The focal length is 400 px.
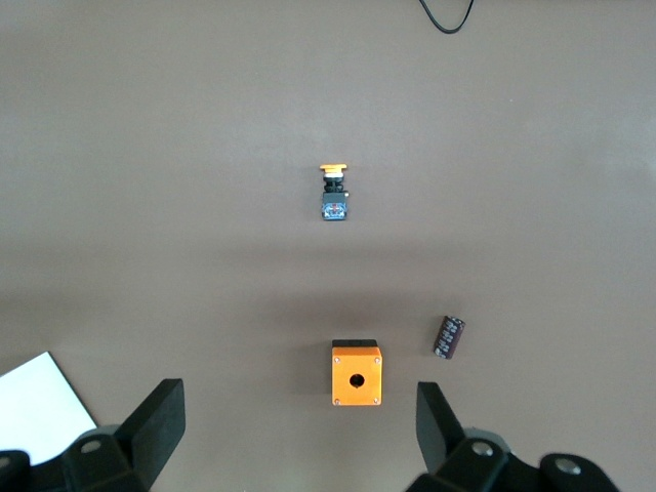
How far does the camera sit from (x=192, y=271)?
2.024 feet

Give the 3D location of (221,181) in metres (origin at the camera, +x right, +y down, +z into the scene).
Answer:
(-0.163, -0.099, 0.596)

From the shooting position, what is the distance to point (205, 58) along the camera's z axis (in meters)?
0.568

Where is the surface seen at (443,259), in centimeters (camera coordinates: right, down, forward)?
(17.5, 1.9, 61.8)

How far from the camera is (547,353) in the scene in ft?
2.110

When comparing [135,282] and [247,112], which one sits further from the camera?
[135,282]

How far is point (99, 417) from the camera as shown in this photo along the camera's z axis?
0.655 metres

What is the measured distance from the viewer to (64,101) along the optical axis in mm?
576

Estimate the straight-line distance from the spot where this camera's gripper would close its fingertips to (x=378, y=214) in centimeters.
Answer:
46.3

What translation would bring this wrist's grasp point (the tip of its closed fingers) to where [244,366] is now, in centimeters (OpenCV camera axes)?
(-12.9, 13.3, 47.9)

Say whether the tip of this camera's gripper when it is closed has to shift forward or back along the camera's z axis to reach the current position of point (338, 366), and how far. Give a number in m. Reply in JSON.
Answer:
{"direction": "forward", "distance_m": 0.415}

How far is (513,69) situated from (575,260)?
1.013 feet

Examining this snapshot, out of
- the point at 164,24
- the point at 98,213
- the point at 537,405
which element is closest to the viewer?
the point at 164,24

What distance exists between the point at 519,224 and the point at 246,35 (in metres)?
0.493

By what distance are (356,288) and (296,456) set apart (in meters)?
0.309

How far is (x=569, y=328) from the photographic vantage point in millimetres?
637

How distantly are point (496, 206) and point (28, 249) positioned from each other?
0.727 metres

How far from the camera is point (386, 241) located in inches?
24.11

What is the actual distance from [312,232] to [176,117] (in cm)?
26.1

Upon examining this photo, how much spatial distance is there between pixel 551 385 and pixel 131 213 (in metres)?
0.729

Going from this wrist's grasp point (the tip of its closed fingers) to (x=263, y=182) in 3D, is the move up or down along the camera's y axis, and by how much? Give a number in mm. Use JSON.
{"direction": "up", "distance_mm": 157}

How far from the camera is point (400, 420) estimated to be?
0.660m

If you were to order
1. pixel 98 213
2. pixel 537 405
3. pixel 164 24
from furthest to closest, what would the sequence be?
1. pixel 537 405
2. pixel 98 213
3. pixel 164 24

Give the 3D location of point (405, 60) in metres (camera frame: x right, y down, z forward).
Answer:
(0.108, -0.270, 0.570)

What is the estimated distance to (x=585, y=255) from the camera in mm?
618

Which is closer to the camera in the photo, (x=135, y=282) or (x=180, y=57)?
(x=180, y=57)
